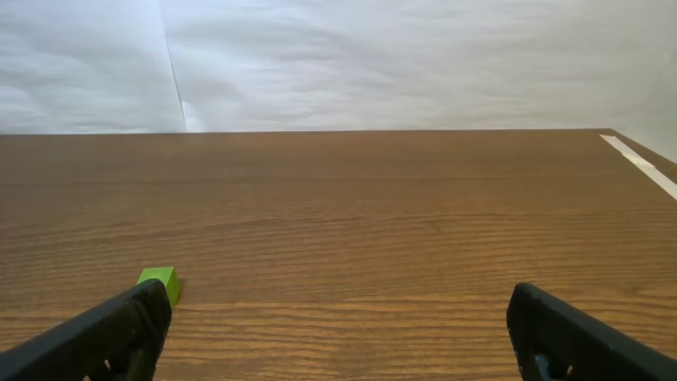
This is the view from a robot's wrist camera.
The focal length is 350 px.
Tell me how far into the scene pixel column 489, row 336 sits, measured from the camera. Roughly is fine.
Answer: That's 28cm.
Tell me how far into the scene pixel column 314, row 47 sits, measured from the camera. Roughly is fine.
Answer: That's 55cm.
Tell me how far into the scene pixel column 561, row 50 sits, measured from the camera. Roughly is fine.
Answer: That's 56cm.
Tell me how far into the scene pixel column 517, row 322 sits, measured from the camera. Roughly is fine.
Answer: That's 9cm.
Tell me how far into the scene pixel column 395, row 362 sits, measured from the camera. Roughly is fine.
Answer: That's 26cm.
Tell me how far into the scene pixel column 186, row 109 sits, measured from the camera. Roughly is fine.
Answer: That's 59cm.
